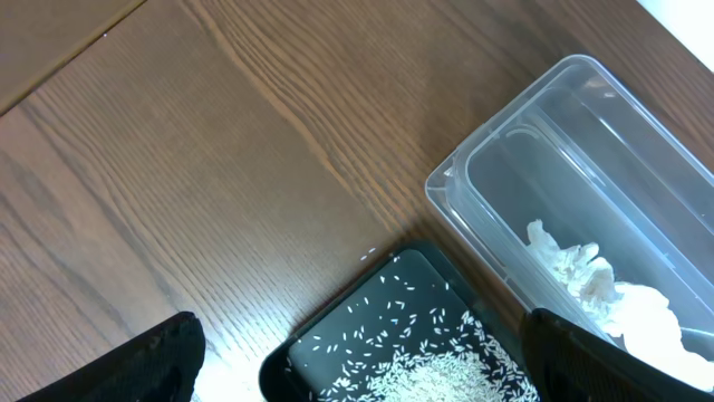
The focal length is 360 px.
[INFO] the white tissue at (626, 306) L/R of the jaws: Right
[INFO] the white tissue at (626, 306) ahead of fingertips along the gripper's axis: 16 centimetres
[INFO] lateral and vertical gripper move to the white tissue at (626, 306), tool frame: 22 centimetres to the right and 14 centimetres down
